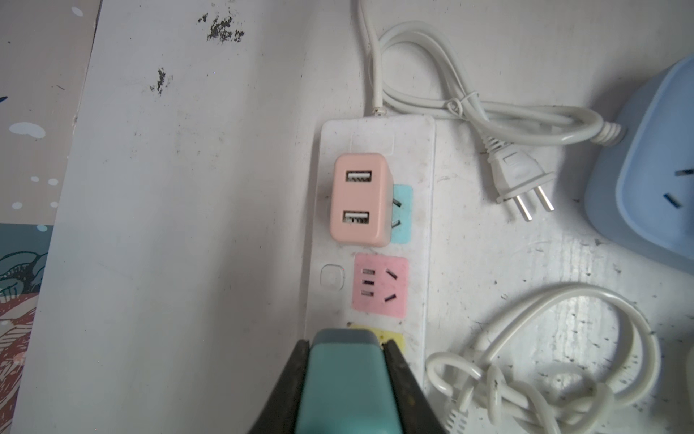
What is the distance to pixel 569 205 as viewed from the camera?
15.2cm

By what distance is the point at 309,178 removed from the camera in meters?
0.207

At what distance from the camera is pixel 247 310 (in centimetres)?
21.4

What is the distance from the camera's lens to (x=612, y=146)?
13.5cm

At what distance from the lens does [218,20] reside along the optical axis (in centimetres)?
25.6

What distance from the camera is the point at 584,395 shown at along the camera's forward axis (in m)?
0.141

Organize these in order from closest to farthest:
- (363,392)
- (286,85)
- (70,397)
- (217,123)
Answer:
(363,392) < (286,85) < (217,123) < (70,397)

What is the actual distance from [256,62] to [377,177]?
20.0 cm

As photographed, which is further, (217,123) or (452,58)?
(217,123)

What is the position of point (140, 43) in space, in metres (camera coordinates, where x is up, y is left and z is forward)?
(0.188, 0.246, 0.291)

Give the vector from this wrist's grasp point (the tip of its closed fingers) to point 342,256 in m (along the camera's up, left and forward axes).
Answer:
(0.023, 0.001, 0.067)

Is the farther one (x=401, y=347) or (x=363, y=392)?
(x=401, y=347)

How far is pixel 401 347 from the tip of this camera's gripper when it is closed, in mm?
67

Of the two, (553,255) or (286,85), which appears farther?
(286,85)

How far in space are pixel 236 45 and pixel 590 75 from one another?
0.290 meters

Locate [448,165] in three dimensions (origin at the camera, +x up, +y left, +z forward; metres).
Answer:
(0.031, -0.074, 0.175)

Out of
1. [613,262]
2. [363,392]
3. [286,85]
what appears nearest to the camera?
[363,392]

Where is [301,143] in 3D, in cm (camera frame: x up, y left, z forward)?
(5.5, 3.8, 21.2)

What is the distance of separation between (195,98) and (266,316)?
0.718 feet

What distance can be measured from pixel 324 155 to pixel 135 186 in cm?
24.2

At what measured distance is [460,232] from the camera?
169mm

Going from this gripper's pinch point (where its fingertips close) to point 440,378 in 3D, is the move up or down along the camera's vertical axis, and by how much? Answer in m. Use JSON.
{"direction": "down", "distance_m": 0.049}

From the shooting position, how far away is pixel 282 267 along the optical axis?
207 mm

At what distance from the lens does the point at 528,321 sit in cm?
14.2

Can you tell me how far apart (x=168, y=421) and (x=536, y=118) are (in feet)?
1.239

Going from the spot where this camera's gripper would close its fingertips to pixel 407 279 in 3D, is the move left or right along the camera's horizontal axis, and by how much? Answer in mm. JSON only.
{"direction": "right", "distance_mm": 38}

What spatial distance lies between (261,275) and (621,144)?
0.250 meters
